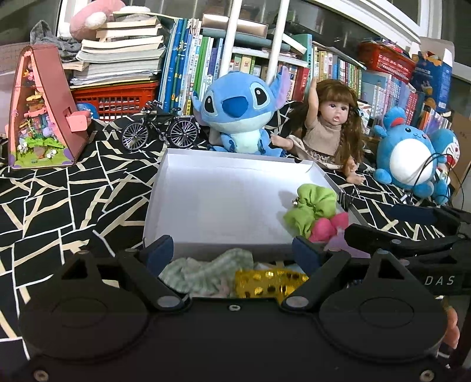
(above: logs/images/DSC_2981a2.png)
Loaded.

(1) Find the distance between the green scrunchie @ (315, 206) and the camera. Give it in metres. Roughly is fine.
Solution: Depth: 0.29 m.
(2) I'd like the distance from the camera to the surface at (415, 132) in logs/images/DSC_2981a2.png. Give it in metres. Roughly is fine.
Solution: It's roughly 0.46 m from the lens.
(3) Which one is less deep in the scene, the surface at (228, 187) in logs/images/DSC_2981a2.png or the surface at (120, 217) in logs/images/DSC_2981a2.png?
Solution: The closer one is the surface at (120, 217) in logs/images/DSC_2981a2.png.
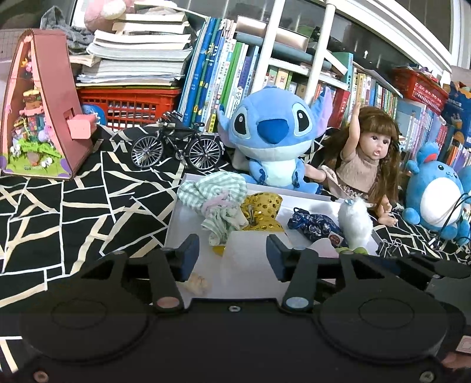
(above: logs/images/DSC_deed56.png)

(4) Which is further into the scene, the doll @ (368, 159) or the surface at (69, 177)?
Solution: The more distant is the doll @ (368, 159).
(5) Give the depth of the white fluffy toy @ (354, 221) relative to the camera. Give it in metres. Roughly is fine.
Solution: I'd say 0.26 m.
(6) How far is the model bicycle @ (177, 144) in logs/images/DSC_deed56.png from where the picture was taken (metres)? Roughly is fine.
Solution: It's 0.40 m away.
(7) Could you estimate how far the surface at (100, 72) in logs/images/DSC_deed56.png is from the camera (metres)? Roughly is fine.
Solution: I'd say 0.32 m.
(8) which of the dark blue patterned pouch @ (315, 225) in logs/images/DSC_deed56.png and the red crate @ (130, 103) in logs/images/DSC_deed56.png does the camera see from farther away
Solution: I think the red crate.
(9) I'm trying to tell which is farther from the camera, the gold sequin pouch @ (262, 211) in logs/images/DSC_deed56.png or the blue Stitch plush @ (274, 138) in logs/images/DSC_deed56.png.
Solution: the blue Stitch plush
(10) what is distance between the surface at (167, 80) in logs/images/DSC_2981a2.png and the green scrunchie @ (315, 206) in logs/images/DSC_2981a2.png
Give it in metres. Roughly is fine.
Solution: approx 0.41 m
